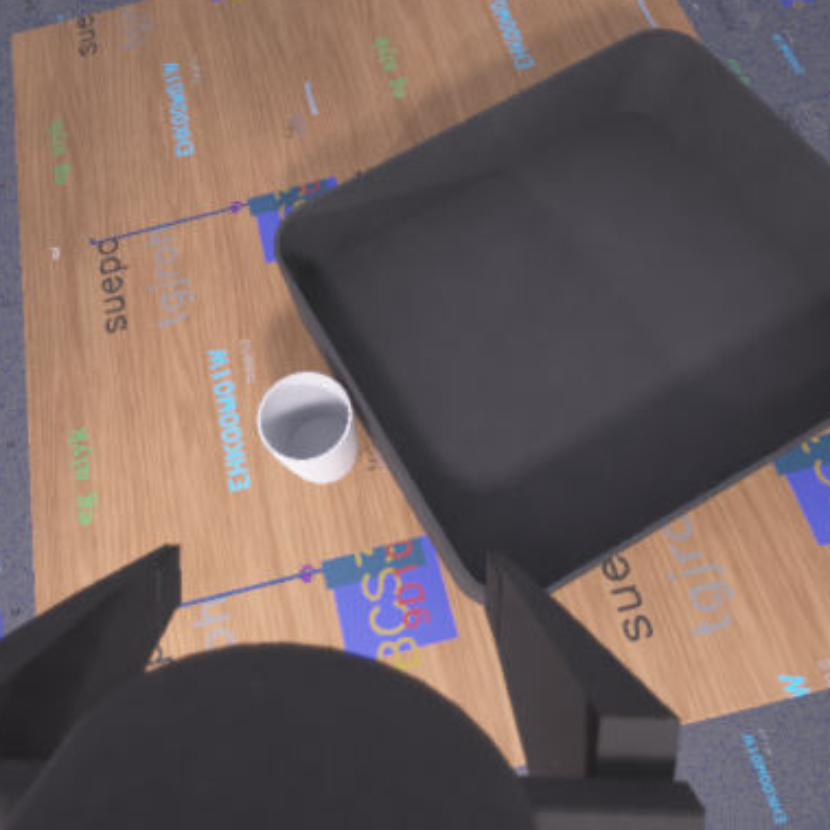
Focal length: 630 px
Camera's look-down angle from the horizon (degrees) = 71°
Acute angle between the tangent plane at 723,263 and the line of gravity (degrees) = 90°
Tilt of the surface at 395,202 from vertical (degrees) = 0°
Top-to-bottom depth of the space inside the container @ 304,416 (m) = 0.075 metres
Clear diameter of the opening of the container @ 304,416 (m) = 0.059 metres
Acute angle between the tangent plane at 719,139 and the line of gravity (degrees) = 0°
